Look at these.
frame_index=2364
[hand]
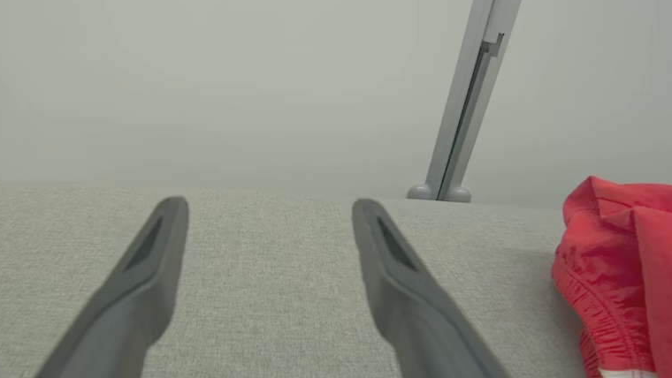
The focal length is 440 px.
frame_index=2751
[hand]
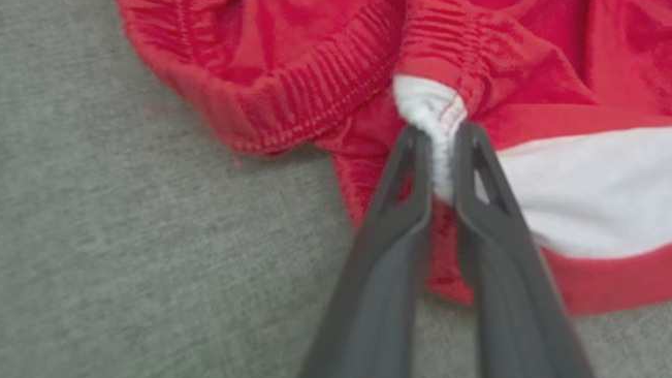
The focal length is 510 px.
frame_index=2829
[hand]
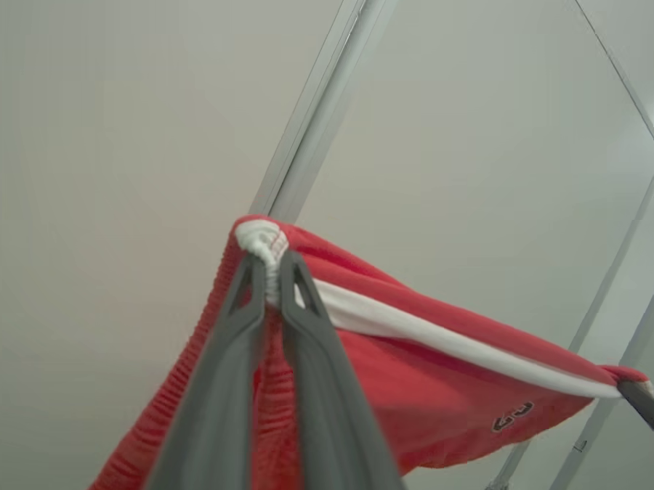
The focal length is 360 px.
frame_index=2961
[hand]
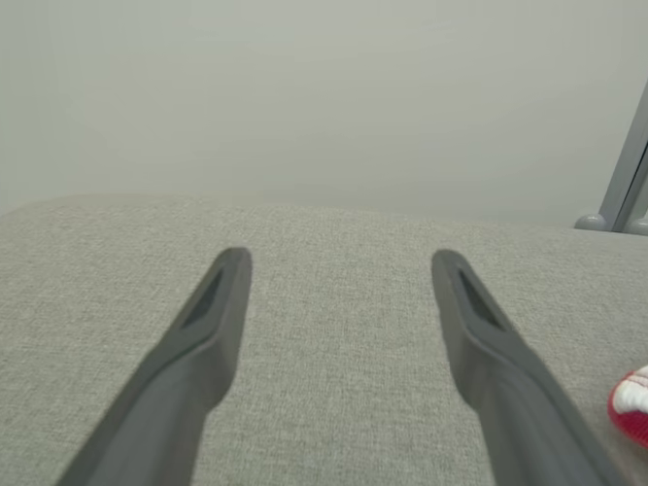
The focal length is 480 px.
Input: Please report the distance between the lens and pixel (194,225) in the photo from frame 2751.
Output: Estimated at 13 cm.
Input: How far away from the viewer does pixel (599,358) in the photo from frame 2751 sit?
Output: Roughly 13 cm.
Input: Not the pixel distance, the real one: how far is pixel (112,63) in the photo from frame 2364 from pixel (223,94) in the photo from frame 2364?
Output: About 18 cm.
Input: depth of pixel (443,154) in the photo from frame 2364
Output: Roughly 77 cm.
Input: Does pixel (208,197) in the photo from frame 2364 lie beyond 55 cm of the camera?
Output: No.
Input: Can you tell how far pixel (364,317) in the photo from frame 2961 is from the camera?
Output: The camera is 26 cm from pixel (364,317) in the photo from frame 2961.
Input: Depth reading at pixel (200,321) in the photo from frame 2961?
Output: The camera is 8 cm from pixel (200,321) in the photo from frame 2961.
